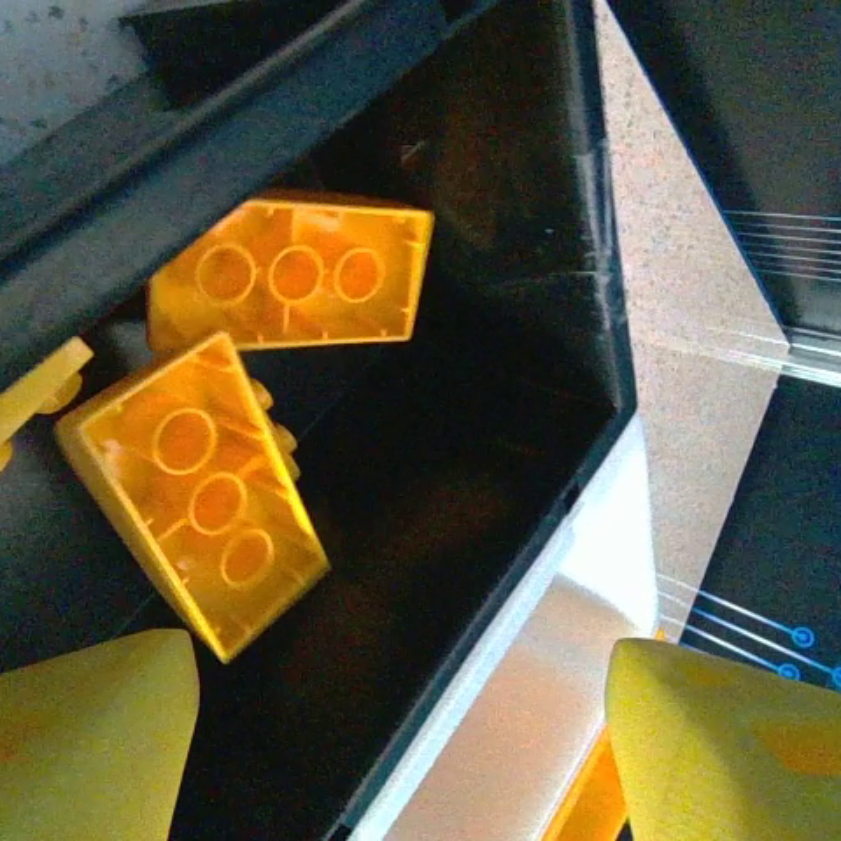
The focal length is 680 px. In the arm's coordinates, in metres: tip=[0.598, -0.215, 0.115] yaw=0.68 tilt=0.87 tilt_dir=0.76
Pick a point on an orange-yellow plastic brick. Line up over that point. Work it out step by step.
Orange-yellow plastic brick: at (177, 451)
Where the gripper would land: (171, 525)
Error right in the image ≈ 0.005 m
Error up in the image ≈ 0.013 m
Image right, in the arm's axes = (cos(yaw), sin(yaw)) = (cos(0.68), sin(0.68)) = (0.778, 0.629)
Image up, in the arm's axes = (-sin(yaw), cos(yaw)) = (-0.629, 0.778)
Move = error right * image right + error up * image up = 0.005 * (0.778, 0.629) + 0.013 * (-0.629, 0.778) = (-0.004, 0.013) m
Target = tip + move = (0.598, -0.215) + (-0.004, 0.013) = (0.594, -0.202) m
Length of the move = sqrt((-0.004)^2 + 0.013^2) = 0.014 m
Lined up before moving (within 0.02 m)? 0.014 < 0.02, so yes
